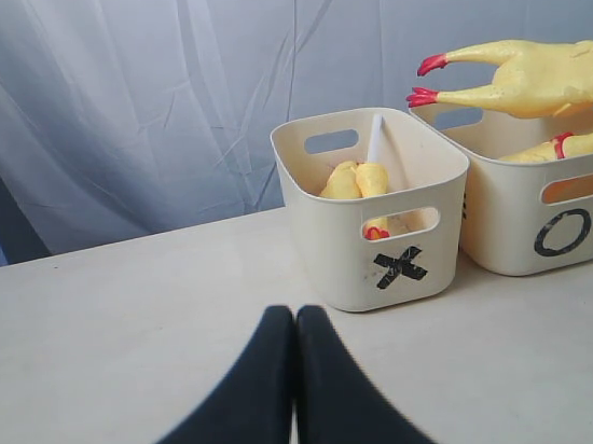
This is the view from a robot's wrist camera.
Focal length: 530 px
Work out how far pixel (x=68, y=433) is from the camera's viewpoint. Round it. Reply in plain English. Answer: Measured from the camera, pixel (x=68, y=433) is 48 centimeters away.
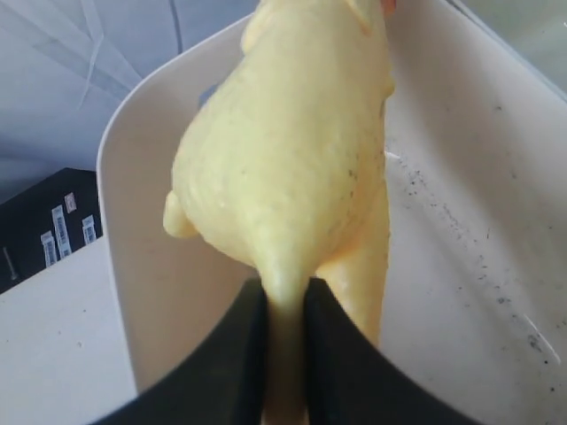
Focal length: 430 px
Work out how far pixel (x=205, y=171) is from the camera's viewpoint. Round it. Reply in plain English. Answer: Measured from the camera, pixel (x=205, y=171) is 12 centimeters away.
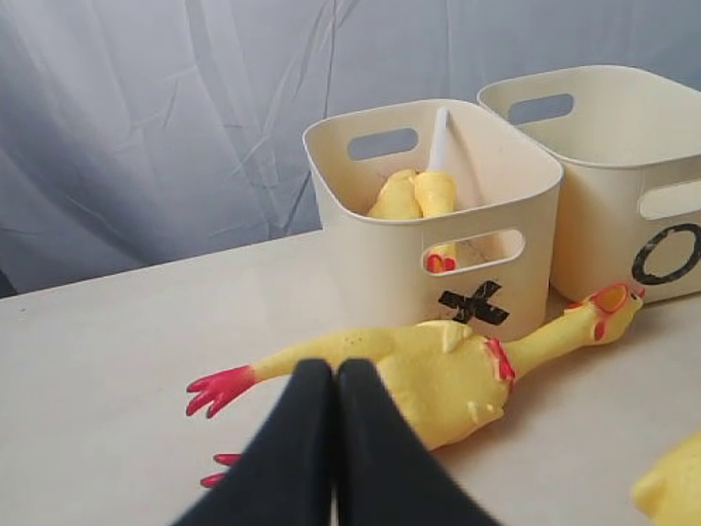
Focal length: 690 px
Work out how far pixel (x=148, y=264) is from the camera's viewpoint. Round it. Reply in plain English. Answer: Measured from the camera, pixel (x=148, y=264) is 104 centimeters away.
